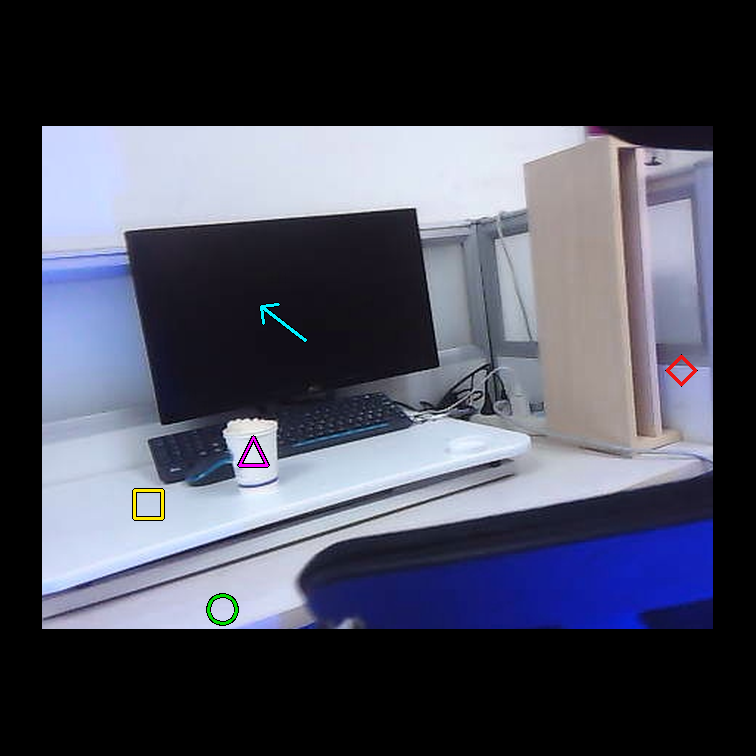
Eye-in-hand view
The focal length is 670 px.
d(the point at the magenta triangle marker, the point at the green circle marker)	256mm.
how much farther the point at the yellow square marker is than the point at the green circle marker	230mm.
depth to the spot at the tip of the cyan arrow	1187mm.
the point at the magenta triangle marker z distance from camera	916mm.
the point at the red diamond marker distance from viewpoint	1055mm.
